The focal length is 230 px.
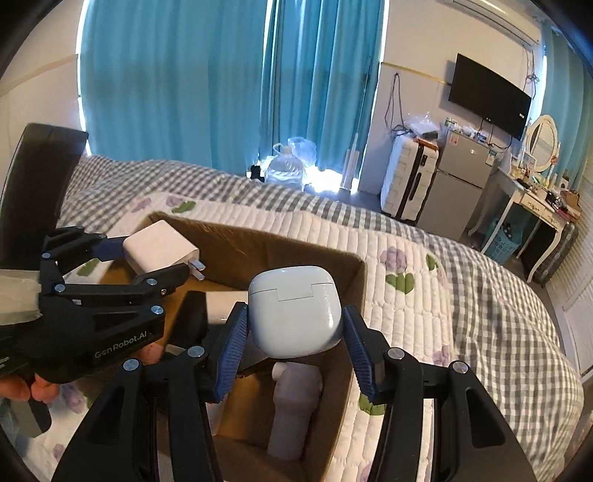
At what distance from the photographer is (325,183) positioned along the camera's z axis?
2.028 m

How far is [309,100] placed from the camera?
1.682 metres

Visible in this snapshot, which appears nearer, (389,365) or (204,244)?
(389,365)

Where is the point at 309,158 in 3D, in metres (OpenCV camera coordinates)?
(0.102, -0.724, 1.737)

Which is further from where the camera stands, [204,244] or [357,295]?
[204,244]

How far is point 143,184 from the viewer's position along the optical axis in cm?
38.9

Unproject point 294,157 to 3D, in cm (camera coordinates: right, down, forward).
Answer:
(-1.3, -58.9, 138.9)

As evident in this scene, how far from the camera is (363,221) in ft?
1.210

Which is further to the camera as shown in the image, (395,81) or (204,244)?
(395,81)

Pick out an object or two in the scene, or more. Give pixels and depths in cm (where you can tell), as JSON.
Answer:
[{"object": "white bottle", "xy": [293, 404], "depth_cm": 16.7}, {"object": "white suitcase", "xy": [408, 178], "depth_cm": 134.8}, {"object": "dressing table", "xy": [534, 200]}, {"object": "quilted bed", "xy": [426, 297], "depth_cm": 27.3}, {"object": "small fridge", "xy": [460, 185], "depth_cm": 123.6}, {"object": "box", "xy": [282, 245], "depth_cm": 19.4}]

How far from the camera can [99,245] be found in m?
0.131

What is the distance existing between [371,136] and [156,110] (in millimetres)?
1570

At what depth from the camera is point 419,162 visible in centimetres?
124.8

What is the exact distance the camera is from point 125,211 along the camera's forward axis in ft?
1.066

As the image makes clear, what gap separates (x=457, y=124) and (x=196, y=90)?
1730 mm

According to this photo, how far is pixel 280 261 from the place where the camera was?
0.210 m

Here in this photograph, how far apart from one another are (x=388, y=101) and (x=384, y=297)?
1.768m

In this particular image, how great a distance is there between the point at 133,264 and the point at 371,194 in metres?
2.041
